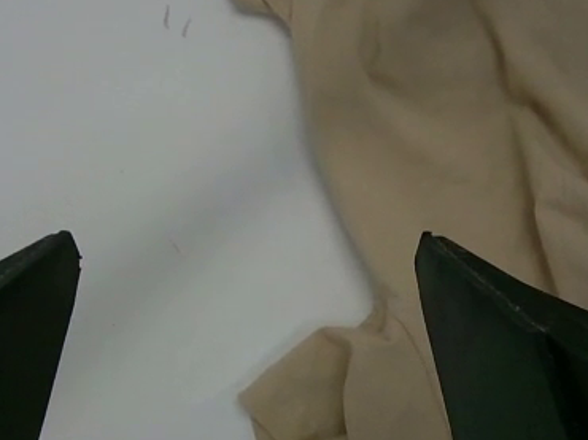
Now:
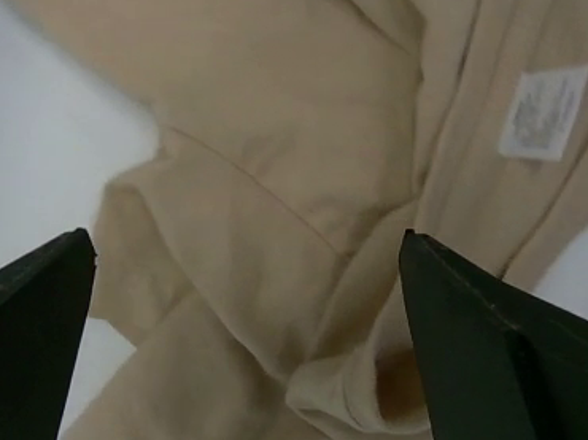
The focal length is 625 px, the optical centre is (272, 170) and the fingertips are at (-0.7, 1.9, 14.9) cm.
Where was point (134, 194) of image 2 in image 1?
[338, 346]
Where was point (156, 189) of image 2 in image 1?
[364, 355]
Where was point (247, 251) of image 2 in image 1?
[401, 434]
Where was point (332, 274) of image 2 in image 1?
out of view
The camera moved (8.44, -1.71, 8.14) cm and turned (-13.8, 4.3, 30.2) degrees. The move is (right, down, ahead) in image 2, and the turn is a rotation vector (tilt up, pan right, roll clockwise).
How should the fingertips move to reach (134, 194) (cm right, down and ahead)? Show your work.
In image 1: (338, 346)
Lens distortion: small
Corrected for the turn = (338, 346) rotated by (13.8, -4.3, -30.2) degrees = (330, 154)
Disparity in x = 330 - 134 = 196 px
Pixels from centre = 330 - 272 = 58 px
Depth = (focal length · move right - pixels from centre · move ahead) / disparity = (625 · 8.44 - 58 · 8.14) / 196 = (5275 - 472.12) / 196 = 4802.88 / 196 = 24.5 cm
Right of the camera = (x - centre x) · depth / focal length = (134 - 272) · 24.5 / 625 = -5.4 cm
Down from the camera = (y - centre y) · depth / focal length = (194 - 170) · 24.5 / 625 = 0.9 cm
From the fingertips = (right, down, depth) - fingertips = (-5.4, 0.9, 24.5) - (-0.7, 1.9, 14.9) = (-4.7, -1.0, 9.6) cm
Between the fingers? no
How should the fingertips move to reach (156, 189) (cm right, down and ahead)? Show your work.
In image 1: (364, 355)
Lens distortion: small
Corrected for the turn = (364, 355) rotated by (13.8, -4.3, -30.2) degrees = (355, 149)
Disparity in x = 355 - 156 = 199 px
Pixels from centre = 355 - 272 = 83 px
Depth = (focal length · move right - pixels from centre · move ahead) / disparity = (625 · 8.44 - 83 · 8.14) / 199 = (5275 - 675.62) / 199 = 4599.38 / 199 = 23.1 cm
Right of the camera = (x - centre x) · depth / focal length = (156 - 272) · 23.1 / 625 = -4.3 cm
Down from the camera = (y - centre y) · depth / focal length = (189 - 170) · 23.1 / 625 = 0.7 cm
From the fingertips = (right, down, depth) - fingertips = (-4.3, 0.7, 23.1) - (-0.7, 1.9, 14.9) = (-3.6, -1.2, 8.2) cm
Between the fingers? no
